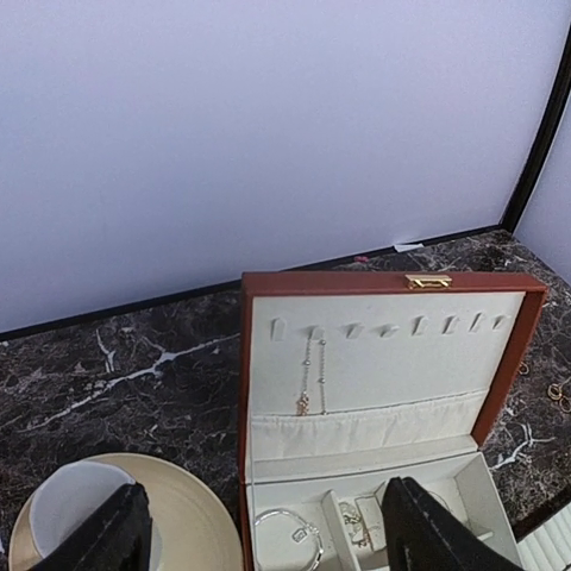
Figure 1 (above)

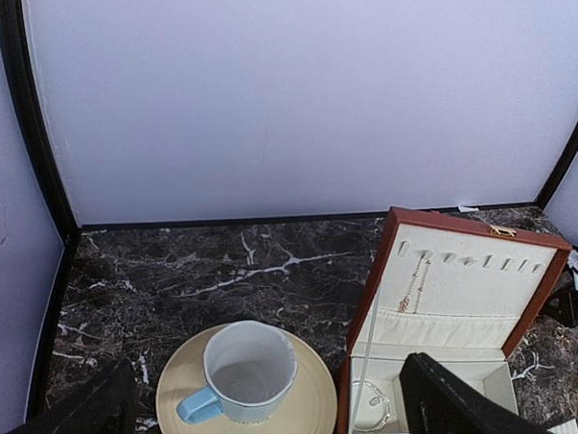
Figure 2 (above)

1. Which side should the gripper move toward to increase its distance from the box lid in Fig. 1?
left
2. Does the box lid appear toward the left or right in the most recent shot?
right
